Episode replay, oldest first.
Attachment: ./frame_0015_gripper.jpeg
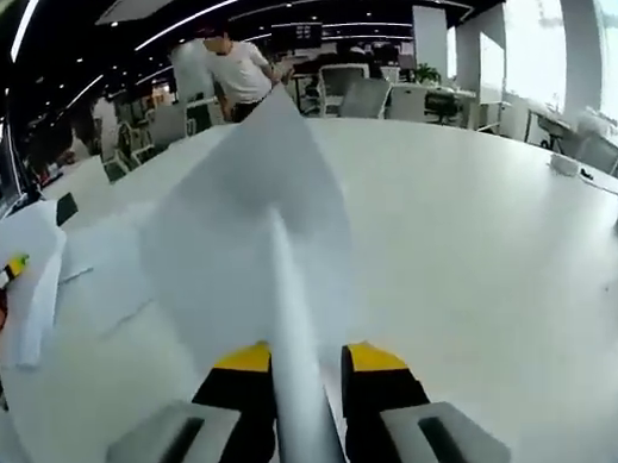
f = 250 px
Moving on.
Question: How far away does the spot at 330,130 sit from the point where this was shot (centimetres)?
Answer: The spot at 330,130 sits about 72.6 cm away.

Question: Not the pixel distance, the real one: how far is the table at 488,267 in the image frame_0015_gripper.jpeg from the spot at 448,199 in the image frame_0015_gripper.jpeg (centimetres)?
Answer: roughly 15.3 cm

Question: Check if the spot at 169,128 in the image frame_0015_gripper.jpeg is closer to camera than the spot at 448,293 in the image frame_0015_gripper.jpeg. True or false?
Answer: false

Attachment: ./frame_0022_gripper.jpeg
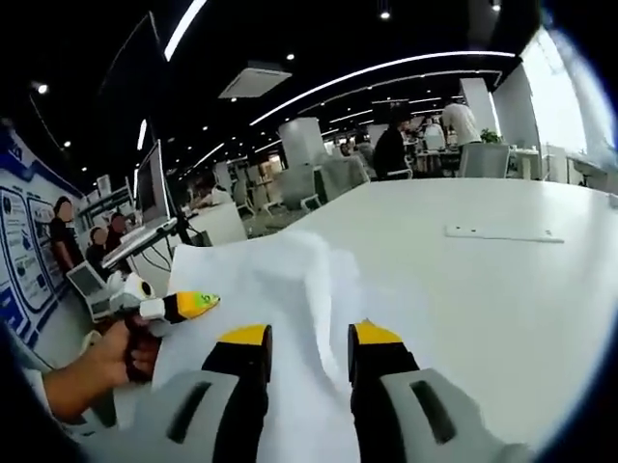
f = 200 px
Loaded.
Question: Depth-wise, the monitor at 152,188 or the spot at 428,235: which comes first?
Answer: The spot at 428,235 sits closer.

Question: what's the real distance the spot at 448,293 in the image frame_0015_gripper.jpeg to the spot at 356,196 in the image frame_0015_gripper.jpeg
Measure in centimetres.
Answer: Best guess: 20.9 cm.

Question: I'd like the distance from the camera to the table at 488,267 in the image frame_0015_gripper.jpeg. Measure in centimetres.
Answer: Estimated at 23.0 cm.

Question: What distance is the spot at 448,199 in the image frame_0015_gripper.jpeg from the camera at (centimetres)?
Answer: The spot at 448,199 in the image frame_0015_gripper.jpeg sits about 35.1 cm away.

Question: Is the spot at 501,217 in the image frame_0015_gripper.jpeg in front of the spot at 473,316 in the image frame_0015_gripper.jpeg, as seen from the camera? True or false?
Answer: false

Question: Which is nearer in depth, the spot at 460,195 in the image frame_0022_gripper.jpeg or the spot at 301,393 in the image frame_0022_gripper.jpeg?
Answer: The spot at 301,393 in the image frame_0022_gripper.jpeg is the nearer one.

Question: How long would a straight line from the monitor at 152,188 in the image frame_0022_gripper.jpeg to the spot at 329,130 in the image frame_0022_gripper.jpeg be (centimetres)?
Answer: I'd say 657.9 cm.

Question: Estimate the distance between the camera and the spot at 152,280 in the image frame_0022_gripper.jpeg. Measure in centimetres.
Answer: It's 120.2 cm away.

